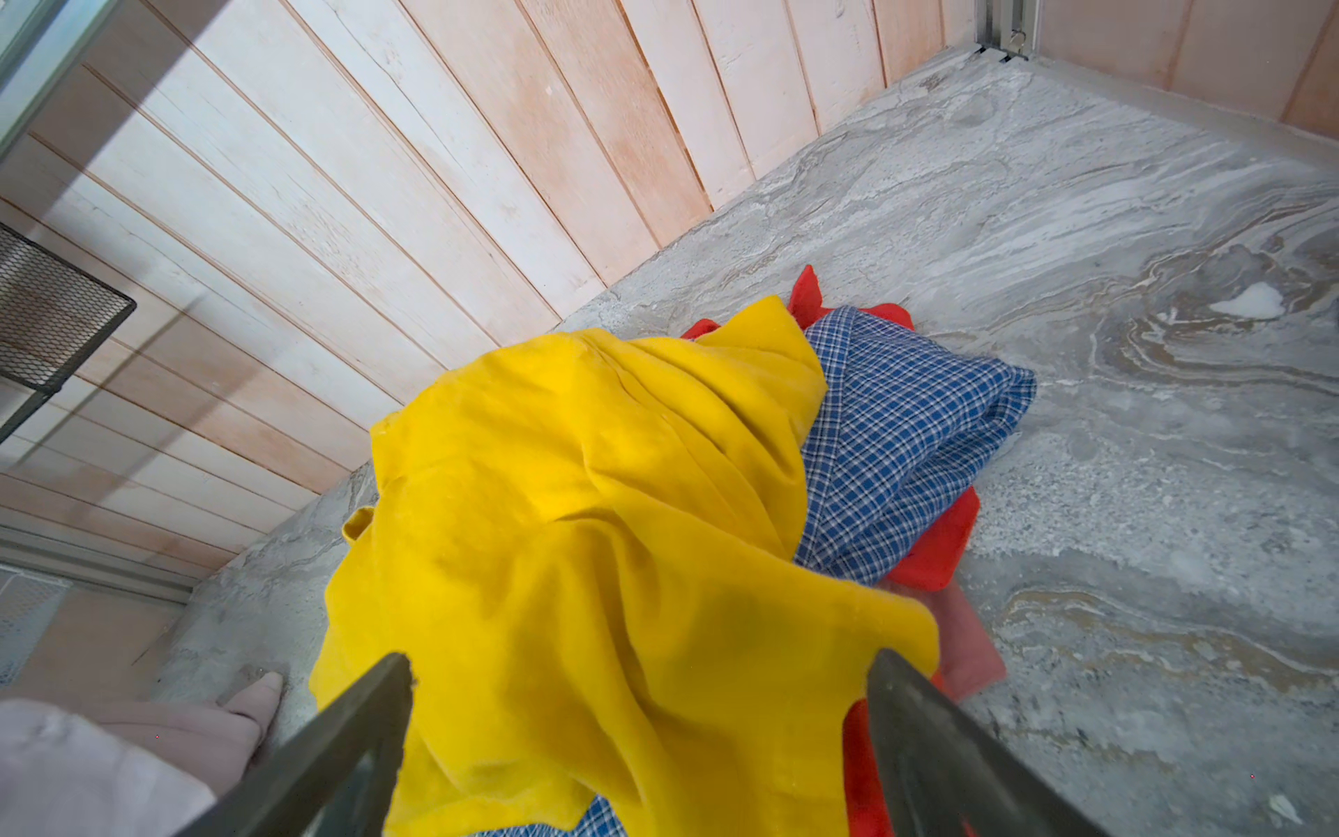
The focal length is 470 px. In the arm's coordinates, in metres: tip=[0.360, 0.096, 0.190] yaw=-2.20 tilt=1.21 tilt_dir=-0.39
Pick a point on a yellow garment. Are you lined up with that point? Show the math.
Yellow garment: pixel (639, 664)
Where the gripper would land if it went straight down: (750, 718)
Error right in the picture ≈ -0.024 m
Error up in the picture ≈ 0.013 m
Picture right, in the arm's axes = (cos(yaw), sin(yaw)) = (cos(-2.20), sin(-2.20)) = (-0.589, -0.808)
Picture up, in the arm's axes = (-sin(yaw), cos(yaw)) = (0.808, -0.589)
Move = error right * picture right + error up * picture up = -0.024 * (-0.589, -0.808) + 0.013 * (0.808, -0.589) = (0.025, 0.012) m
Goal = tip + move = (0.360, 0.096) + (0.025, 0.012) = (0.385, 0.108) m
Length of the move = sqrt(0.025^2 + 0.012^2) = 0.028 m
Lined up (within 0.02 m)? 0.028 >= 0.02, so no
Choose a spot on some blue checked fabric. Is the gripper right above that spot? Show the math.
Blue checked fabric: pixel (923, 411)
Where the gripper would land if it went straight down: (750, 718)
Error right in the picture ≈ 0.079 m
Error up in the picture ≈ 0.107 m
Picture right, in the arm's axes = (cos(yaw), sin(yaw)) = (cos(-2.20), sin(-2.20)) = (-0.589, -0.808)
Picture up, in the arm's axes = (-sin(yaw), cos(yaw)) = (0.808, -0.589)
Move = error right * picture right + error up * picture up = 0.079 * (-0.589, -0.808) + 0.107 * (0.808, -0.589) = (0.040, -0.127) m
Goal = tip + move = (0.360, 0.096) + (0.040, -0.127) = (0.400, -0.031) m
Length of the move = sqrt(0.040^2 + (-0.127)^2) = 0.133 m
Lined up (within 0.02 m)? 0.133 >= 0.02, so no
